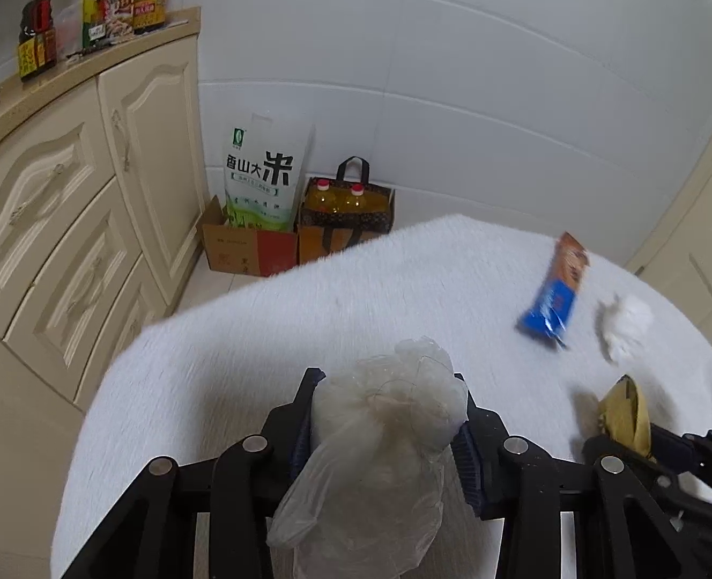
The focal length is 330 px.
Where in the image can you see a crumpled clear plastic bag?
(376, 436)

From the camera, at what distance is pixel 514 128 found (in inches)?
25.95

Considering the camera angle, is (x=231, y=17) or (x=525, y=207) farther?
(x=525, y=207)

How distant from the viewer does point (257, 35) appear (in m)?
0.567

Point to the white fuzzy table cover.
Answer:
(220,350)

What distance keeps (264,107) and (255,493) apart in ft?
2.778

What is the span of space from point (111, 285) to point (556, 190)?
1.090 meters

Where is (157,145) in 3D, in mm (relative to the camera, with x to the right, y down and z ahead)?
(-434, -303, 572)

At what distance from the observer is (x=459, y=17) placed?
19.15 inches

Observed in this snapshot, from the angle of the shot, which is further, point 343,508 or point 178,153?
point 178,153

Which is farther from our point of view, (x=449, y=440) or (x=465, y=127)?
(x=465, y=127)

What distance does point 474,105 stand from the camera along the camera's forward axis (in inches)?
25.16

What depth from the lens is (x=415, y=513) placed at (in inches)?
3.00

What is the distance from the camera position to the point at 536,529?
43 mm

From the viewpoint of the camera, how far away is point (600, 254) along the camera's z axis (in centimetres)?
89.0

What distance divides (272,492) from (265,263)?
0.868 m

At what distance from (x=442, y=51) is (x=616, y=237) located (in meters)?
0.796

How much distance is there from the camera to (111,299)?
1.750 ft

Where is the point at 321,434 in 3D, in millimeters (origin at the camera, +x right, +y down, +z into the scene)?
(-9, 39, 82)
